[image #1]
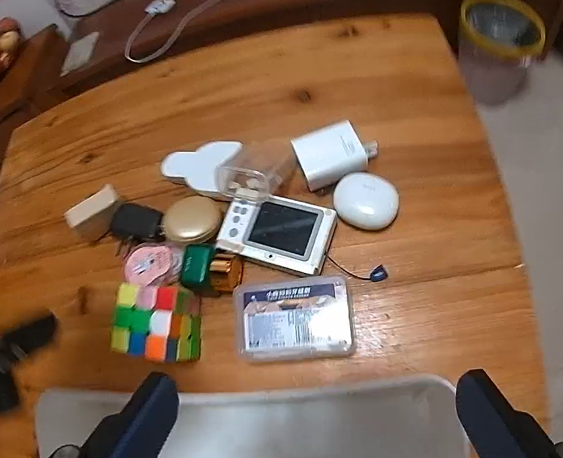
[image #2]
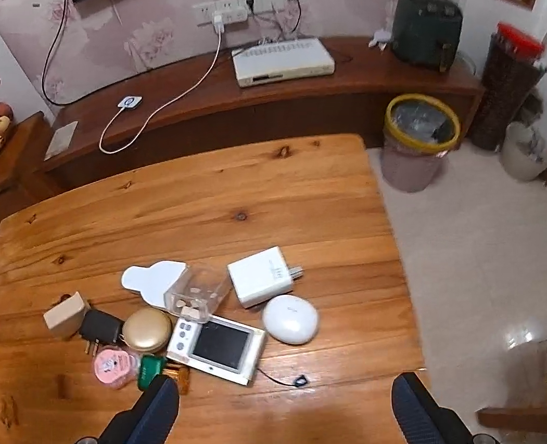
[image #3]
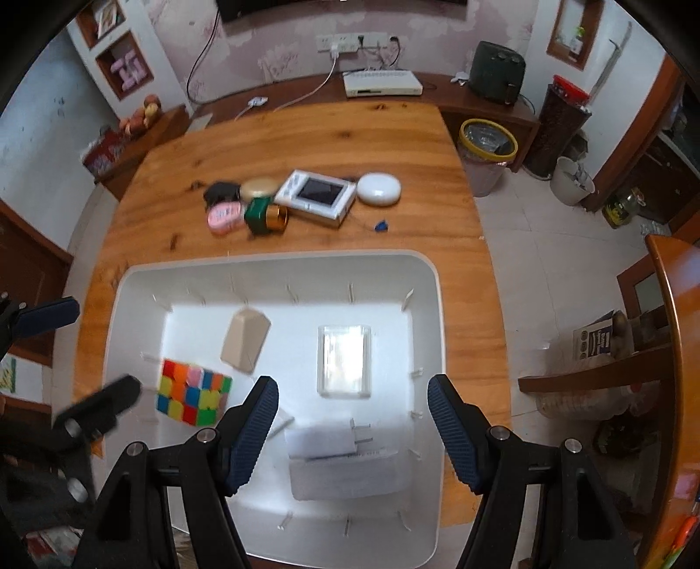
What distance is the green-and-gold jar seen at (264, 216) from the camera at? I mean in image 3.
278 millimeters.
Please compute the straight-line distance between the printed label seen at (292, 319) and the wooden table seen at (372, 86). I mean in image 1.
~247 millimeters
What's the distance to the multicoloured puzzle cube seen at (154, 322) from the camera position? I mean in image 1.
It's roughly 256 millimeters from the lens.
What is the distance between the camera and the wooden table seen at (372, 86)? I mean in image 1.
I'd estimate 355 millimeters.
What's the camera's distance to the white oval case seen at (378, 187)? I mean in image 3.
Its depth is about 294 millimeters.
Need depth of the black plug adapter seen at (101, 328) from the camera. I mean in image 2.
Maybe 298 millimeters.
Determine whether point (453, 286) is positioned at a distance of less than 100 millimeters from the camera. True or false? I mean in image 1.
false
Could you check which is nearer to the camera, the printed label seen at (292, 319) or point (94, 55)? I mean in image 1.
It's the printed label seen at (292, 319).
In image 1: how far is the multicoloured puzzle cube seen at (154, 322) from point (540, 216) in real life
Around 1016 millimeters.
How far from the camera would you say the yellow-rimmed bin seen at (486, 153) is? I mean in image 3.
I'd say 816 millimeters.
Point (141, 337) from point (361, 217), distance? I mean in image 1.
191 millimeters
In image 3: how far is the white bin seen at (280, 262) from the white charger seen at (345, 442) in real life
It's about 148 millimeters.
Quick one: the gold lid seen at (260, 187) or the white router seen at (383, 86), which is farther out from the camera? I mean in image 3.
The white router, it's more distant.
